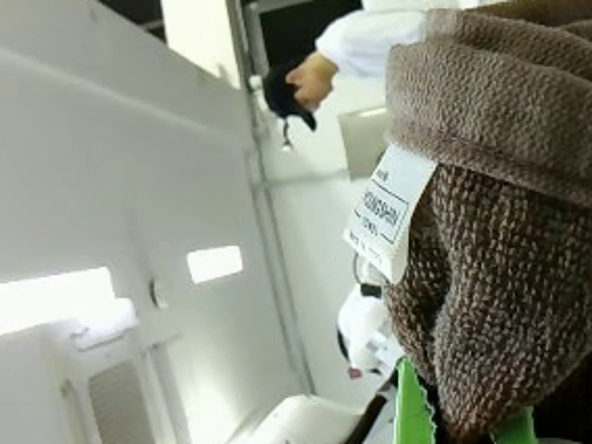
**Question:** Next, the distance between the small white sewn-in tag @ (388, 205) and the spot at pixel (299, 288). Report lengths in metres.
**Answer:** 5.468

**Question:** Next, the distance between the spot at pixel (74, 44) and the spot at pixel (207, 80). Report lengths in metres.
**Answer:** 1.764

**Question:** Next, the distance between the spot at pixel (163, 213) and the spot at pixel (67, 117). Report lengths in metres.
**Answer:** 0.937

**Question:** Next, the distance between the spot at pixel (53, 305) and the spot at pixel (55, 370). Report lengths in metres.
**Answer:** 0.250

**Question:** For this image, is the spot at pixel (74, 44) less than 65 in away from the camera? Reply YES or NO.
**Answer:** NO.

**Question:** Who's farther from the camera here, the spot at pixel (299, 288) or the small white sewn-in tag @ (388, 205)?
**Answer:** spot at pixel (299, 288)

